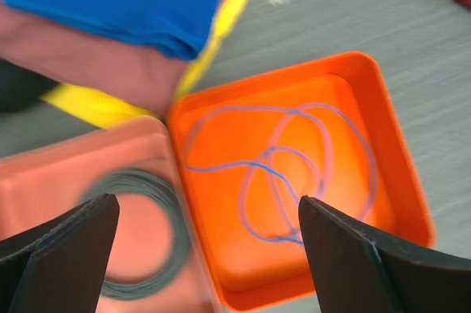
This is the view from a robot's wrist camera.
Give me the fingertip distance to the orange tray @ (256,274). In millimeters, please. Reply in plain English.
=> The Euclidean distance from the gripper fingertips to the orange tray @ (256,274) is 181 millimetres.
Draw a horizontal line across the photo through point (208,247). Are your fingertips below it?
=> No.
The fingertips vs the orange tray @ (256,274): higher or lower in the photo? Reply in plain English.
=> In the photo, the fingertips appear higher than the orange tray @ (256,274).
